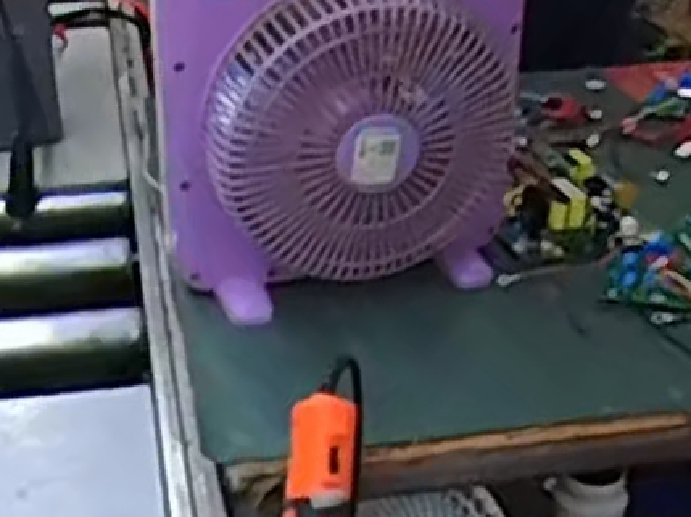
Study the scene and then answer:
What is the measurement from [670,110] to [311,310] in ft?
1.92

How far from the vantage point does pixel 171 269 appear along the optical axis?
44.30 inches

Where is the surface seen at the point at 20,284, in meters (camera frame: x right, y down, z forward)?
(-0.325, 0.026, 1.214)

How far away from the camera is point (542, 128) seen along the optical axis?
138.8 cm

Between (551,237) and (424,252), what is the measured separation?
0.14 metres

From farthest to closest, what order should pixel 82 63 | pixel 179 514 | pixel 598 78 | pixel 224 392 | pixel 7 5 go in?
pixel 82 63
pixel 598 78
pixel 7 5
pixel 224 392
pixel 179 514

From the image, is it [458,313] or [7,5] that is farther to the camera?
[7,5]

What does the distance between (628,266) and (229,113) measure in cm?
38.7

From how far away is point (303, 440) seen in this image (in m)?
0.78

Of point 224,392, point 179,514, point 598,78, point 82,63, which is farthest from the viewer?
point 82,63

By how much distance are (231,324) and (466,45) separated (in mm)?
311

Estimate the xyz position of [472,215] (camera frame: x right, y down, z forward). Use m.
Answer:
(0.113, -0.039, 1.091)

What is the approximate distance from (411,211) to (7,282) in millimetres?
435

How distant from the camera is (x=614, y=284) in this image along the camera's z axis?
3.530ft

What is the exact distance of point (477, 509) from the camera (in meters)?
1.02

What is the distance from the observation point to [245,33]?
95.0cm

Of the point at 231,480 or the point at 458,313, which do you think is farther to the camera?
the point at 458,313

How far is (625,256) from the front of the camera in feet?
3.63

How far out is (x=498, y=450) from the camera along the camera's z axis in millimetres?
937

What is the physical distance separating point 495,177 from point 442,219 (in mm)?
65

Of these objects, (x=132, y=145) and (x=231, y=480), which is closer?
(x=231, y=480)

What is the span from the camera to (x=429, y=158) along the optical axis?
1011 mm

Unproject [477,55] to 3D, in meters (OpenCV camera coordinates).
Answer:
(0.105, -0.161, 0.973)
